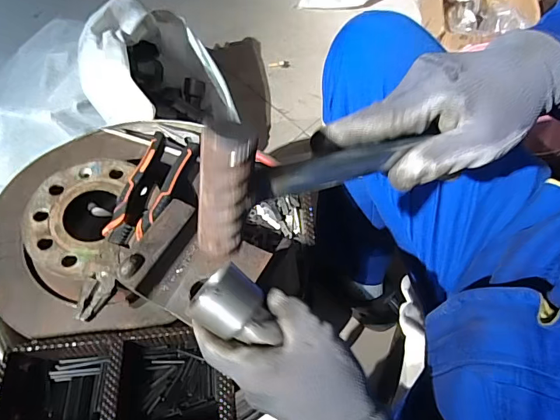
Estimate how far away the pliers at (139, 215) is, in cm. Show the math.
Edges: (189, 137), (81, 321)
Actual size across the line of sight ~ 22.7 cm
Size in the image = sqrt((189 - 81)**2 + (321 - 137)**2) = 213 px
Focal length ~ 420 px
Distance = focal length * actual size / size in the image = 420 * 22.7 / 213 = 44.8 cm
